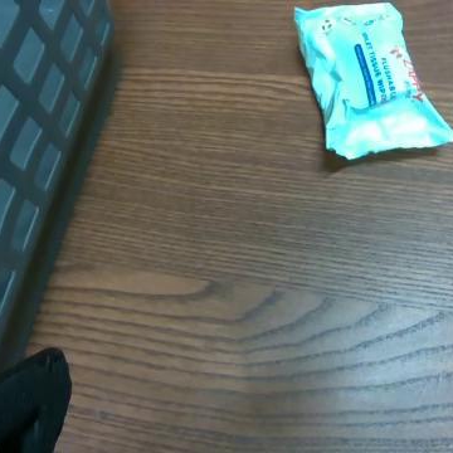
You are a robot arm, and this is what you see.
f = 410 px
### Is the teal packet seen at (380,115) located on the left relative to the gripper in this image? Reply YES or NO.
NO

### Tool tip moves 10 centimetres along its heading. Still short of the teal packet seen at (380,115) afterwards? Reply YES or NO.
YES

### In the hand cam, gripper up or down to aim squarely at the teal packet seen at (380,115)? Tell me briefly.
Up, in the camera frame.

